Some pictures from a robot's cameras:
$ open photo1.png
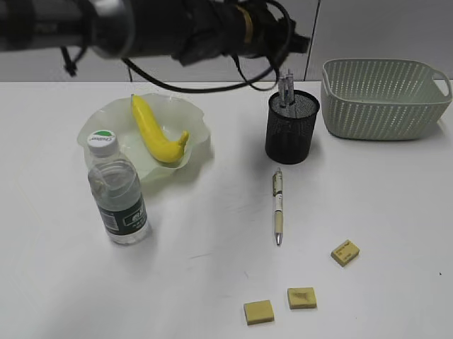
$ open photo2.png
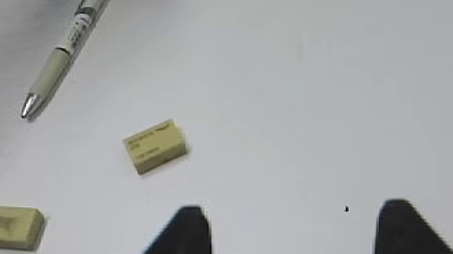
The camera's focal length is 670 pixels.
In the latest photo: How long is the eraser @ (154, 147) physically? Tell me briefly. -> About 33 millimeters, I think.
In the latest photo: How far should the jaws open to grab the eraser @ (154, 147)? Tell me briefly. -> Maybe 23 millimeters.
